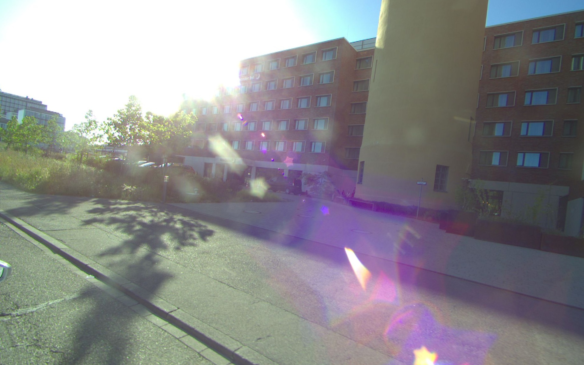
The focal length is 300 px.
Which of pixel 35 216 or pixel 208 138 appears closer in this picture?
pixel 35 216

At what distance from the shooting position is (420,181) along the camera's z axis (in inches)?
774

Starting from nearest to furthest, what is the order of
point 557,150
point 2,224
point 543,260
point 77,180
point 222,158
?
1. point 2,224
2. point 543,260
3. point 77,180
4. point 557,150
5. point 222,158

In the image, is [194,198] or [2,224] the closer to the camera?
[2,224]

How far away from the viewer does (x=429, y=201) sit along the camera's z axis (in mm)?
21775

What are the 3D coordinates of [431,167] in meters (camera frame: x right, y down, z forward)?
(10.01, -1.61, 21.75)

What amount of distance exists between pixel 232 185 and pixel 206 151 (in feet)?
133

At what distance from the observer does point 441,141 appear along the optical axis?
21.8 metres

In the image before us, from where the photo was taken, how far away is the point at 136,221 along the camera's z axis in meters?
7.95

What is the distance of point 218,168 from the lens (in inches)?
2304

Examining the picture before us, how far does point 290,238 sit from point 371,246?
2.37 metres

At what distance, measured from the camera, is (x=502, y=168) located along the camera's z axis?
1226 inches

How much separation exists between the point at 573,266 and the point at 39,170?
1885 centimetres

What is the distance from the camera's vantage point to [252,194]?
57.1ft

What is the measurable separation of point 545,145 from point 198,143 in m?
50.8

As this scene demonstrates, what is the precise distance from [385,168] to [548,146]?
18.8 metres

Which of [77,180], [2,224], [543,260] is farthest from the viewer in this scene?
[77,180]

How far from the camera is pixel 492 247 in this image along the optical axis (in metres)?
10.6

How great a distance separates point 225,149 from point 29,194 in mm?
41997

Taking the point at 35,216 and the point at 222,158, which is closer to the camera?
the point at 35,216

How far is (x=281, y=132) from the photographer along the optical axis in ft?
145

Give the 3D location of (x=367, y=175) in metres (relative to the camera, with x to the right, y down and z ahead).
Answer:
(6.10, -1.20, 24.55)

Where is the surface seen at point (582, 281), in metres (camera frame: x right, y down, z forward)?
(6.64, 2.00, 6.90)
